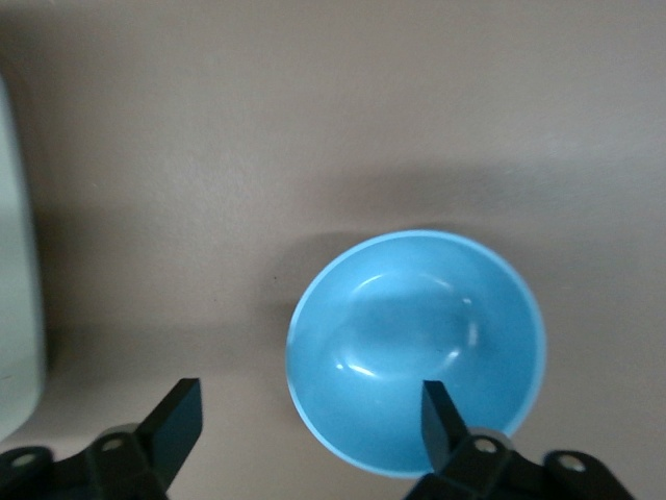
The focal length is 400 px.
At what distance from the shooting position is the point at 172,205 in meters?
0.247

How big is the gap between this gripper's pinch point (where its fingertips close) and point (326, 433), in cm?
5.7

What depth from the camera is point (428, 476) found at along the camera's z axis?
0.090 metres

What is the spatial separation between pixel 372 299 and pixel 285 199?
80 millimetres

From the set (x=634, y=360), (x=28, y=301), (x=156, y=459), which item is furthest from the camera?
(x=634, y=360)

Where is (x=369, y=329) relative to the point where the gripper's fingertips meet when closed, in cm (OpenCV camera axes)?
(3.1, -1.7, 7.9)

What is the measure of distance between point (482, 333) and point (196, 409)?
0.164 m

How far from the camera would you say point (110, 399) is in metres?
0.264

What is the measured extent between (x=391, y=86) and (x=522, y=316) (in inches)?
5.92

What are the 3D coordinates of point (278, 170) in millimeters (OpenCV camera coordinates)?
(-35, -51, 245)

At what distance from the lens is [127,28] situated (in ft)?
0.760

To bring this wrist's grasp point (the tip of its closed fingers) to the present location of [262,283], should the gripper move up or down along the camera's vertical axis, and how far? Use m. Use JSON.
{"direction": "up", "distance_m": 0.044}

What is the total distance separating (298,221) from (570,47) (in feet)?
0.633

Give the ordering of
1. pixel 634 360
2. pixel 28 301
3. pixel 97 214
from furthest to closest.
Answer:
pixel 634 360, pixel 97 214, pixel 28 301

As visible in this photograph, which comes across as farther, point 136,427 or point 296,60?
point 296,60

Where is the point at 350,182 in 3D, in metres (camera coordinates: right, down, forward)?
(0.008, -0.044, 0.247)

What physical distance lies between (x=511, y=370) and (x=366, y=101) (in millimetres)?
174

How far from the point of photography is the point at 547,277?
0.258 metres

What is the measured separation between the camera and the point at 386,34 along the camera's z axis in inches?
9.24

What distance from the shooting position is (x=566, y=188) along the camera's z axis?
0.820 ft

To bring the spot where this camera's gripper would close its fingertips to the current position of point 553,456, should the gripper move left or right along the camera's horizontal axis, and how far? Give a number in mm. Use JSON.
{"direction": "right", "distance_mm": 65}

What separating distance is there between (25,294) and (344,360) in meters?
0.185

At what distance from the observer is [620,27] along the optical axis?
0.237m

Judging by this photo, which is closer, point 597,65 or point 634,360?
point 597,65

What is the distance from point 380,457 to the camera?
0.714 feet

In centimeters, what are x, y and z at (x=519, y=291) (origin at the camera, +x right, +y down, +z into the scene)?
(9.7, 1.9, 21.2)

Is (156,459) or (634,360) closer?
(156,459)
